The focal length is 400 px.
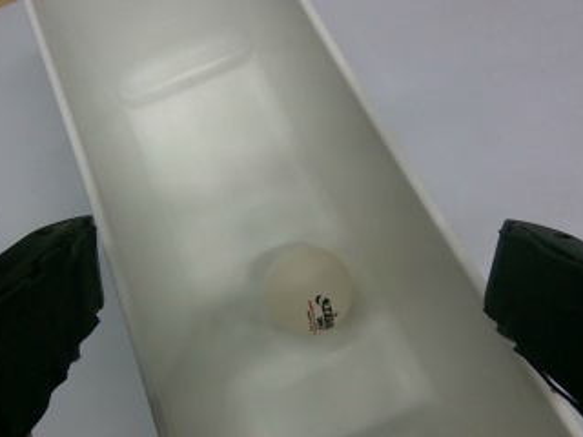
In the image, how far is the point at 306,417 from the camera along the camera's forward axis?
0.613 ft

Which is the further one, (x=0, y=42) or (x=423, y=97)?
(x=0, y=42)

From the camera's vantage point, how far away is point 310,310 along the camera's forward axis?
0.170 metres

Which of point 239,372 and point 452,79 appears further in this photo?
point 452,79

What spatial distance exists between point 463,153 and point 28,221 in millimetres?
252

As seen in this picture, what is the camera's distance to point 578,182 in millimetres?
219

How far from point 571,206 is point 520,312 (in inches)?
6.54

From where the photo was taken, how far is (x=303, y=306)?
0.170m

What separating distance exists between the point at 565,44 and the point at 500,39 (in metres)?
0.035

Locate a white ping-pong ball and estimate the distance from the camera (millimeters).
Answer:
(310, 288), 170 millimeters

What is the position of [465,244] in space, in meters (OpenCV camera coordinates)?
(0.088, 0.014, 0.210)

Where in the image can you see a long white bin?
(381,155)

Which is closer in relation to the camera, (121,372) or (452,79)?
(121,372)

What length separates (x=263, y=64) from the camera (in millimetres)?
240

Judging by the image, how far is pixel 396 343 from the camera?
0.640 feet

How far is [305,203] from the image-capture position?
0.217 m

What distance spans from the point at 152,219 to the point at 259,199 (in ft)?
0.197

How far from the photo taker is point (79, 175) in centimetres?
22.8

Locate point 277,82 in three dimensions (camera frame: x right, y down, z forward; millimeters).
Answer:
(-9, -80, 234)
